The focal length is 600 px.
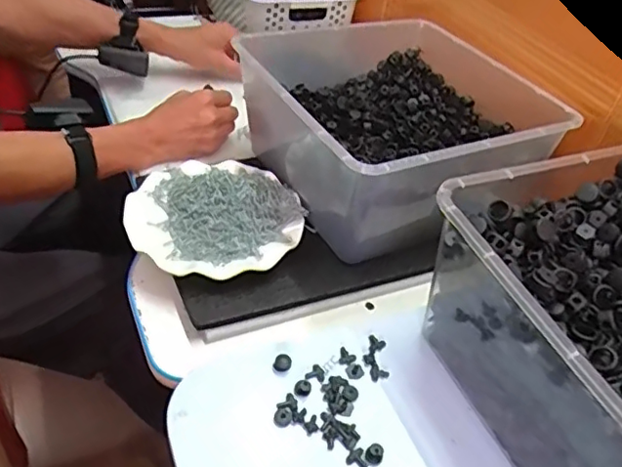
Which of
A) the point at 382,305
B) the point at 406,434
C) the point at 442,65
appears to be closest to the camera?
the point at 406,434

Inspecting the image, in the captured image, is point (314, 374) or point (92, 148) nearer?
point (314, 374)

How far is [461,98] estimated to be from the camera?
0.77 metres

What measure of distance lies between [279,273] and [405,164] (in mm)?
167

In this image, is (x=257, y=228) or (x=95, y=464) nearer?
(x=257, y=228)

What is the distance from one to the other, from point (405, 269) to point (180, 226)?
0.799 ft

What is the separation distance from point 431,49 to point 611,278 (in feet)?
1.56

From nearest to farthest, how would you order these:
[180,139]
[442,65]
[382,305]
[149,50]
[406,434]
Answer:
[406,434]
[382,305]
[180,139]
[442,65]
[149,50]

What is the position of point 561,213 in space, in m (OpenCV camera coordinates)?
(0.194, -0.015, 0.462)

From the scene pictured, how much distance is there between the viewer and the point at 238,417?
16.69 inches

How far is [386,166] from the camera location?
1.725ft

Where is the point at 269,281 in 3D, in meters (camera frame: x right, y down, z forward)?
(-0.042, 0.048, 0.591)

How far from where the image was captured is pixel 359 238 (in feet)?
2.03

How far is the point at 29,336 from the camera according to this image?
78.6cm

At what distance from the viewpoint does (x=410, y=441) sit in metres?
0.43

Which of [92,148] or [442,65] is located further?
[442,65]

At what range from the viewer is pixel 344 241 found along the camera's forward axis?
0.62 m

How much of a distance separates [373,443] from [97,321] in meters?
0.52

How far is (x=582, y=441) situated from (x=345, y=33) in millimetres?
825

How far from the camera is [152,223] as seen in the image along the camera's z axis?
0.63 meters

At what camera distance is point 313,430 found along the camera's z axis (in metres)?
0.42

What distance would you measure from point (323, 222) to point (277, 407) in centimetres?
26.2

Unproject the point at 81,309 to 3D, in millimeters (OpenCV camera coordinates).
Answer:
(-310, 102, 807)
